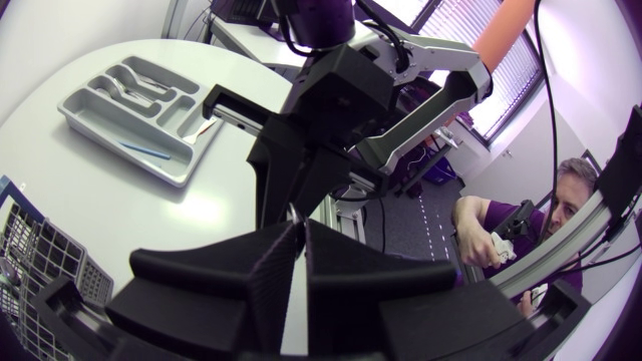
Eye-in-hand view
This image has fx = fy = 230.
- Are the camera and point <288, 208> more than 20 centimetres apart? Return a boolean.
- False
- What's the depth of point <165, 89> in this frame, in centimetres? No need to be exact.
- Around 47 centimetres.
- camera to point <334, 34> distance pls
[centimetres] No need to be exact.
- Around 16 centimetres.
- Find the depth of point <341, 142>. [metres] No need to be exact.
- Around 0.17 metres.
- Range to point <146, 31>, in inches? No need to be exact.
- Around 29 inches.
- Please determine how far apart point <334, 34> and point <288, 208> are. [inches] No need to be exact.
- Around 5 inches.
